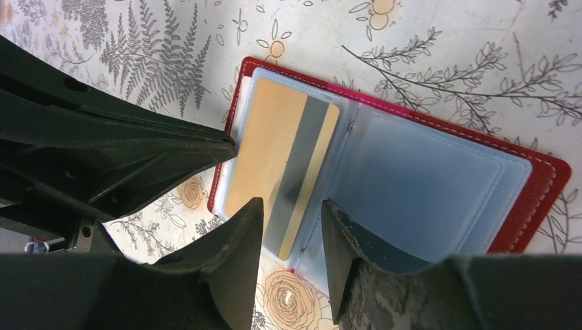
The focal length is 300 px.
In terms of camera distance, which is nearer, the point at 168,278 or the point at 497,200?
the point at 168,278

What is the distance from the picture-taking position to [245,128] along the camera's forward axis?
17.0cm

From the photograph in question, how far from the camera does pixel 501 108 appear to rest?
111 millimetres

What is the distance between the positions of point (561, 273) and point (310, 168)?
118mm

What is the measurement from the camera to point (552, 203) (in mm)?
105

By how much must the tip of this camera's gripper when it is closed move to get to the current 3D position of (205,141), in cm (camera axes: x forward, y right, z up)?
(1.0, -4.7, 3.3)

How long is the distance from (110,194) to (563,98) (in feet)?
0.688

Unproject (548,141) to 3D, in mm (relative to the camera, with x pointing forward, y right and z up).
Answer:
(105, 91, 10)

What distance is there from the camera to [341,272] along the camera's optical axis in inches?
3.44

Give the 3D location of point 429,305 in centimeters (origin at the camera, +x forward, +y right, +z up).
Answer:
(3.9, 1.8, -1.8)

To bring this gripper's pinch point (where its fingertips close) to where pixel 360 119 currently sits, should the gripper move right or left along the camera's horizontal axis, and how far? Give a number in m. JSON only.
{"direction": "right", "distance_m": 0.033}

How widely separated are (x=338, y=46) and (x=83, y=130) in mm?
124

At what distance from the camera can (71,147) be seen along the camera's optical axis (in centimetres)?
12.5

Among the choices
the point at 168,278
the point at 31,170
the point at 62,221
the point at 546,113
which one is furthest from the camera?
the point at 62,221

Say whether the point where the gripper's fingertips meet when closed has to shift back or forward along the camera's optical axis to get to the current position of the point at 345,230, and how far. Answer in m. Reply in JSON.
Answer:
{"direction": "back", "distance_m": 0.050}

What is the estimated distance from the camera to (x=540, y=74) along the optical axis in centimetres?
10.5

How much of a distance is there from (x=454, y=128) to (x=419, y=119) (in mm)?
14

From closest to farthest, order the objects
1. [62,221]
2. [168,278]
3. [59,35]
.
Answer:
1. [168,278]
2. [62,221]
3. [59,35]

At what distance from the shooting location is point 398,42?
13.1cm

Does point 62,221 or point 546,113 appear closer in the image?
point 546,113

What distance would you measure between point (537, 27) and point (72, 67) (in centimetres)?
39.8

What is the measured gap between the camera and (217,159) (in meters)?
0.172

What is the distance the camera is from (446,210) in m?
0.123

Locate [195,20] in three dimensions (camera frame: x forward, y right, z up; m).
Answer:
(0.204, -0.068, 0.102)

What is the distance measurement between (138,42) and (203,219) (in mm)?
158

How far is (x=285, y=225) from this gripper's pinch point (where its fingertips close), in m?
0.016

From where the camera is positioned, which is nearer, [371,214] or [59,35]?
[371,214]
